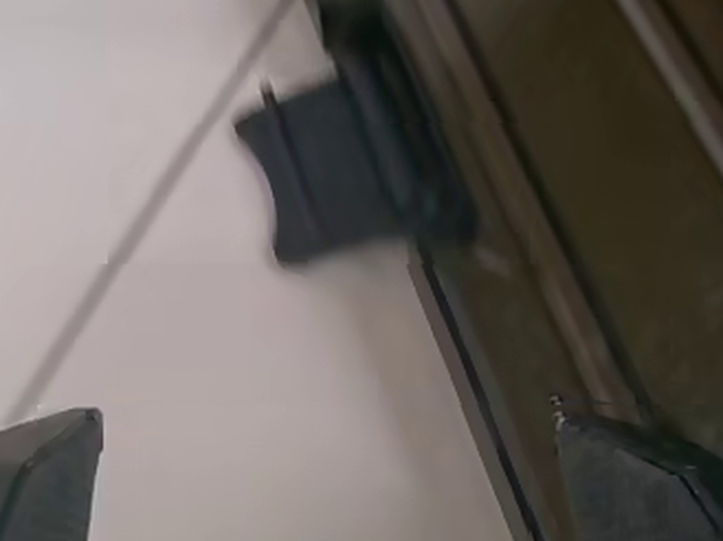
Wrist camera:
**Need to know how much deeper point 390,251 is than point 297,506. I need it in m. Number only.**
0.023

**camera to point 368,293 longer than camera to point 394,535? (Y/N)**
Y.

**What distance separates point 192,317 from the camera (m)? Number only.**
0.145

**Tell me the distance from the viewpoint to point 658,405. I need it in m. Number only.**
0.119

**From this vantage point, how far off is point 590,295 (m)? Number only.**
0.130

**What's the distance between point 368,293 and point 590,295 (m)? Number only.**
0.036

